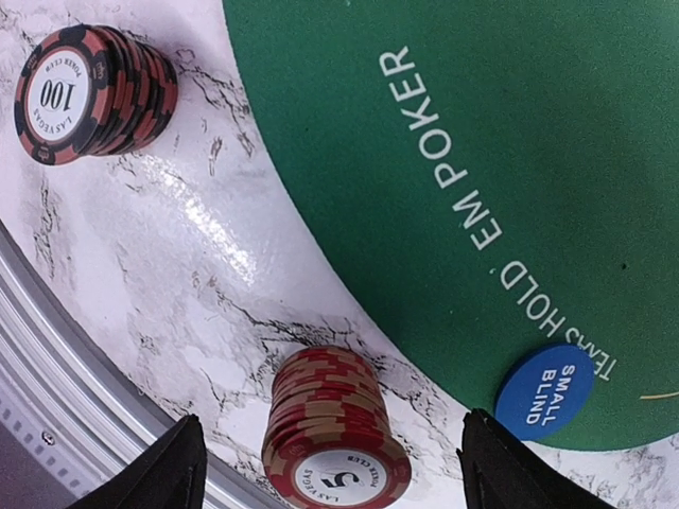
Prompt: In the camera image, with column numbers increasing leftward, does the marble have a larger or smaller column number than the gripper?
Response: Larger.

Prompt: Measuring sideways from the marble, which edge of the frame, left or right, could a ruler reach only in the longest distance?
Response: Right.

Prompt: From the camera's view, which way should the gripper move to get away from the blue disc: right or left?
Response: Left.

